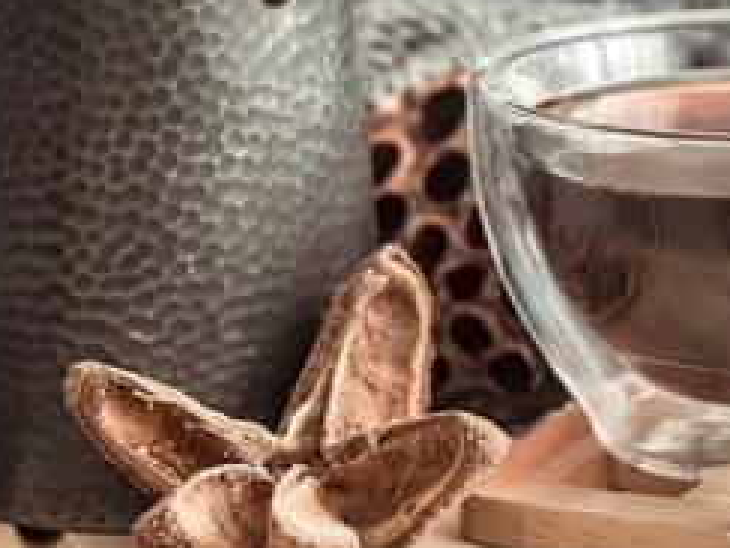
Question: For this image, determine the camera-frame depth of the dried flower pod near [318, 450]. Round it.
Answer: roughly 0.81 metres

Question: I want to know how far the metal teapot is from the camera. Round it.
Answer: roughly 0.81 metres

